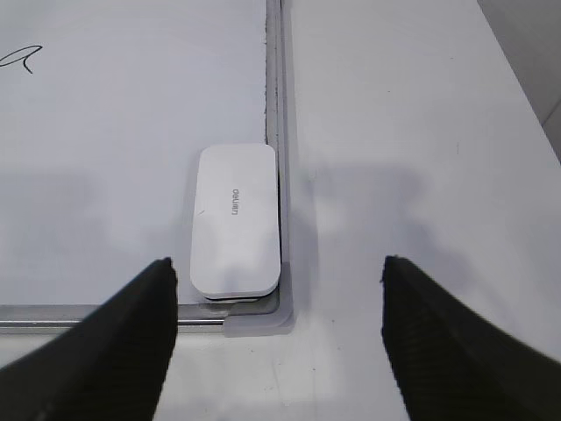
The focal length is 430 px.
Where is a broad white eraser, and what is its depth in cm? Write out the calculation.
Location: (237, 240)
Endpoints: (193, 221), (278, 221)
Apparent size = 278 − 193 = 85 px
Physical size ≈ 6.0 cm
Depth = focal length × physical size ÷ apparent size = 430 × 6.0 ÷ 85 = 30.4 cm
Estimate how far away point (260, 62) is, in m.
0.457
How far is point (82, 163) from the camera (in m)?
0.375
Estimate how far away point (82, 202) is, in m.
0.353
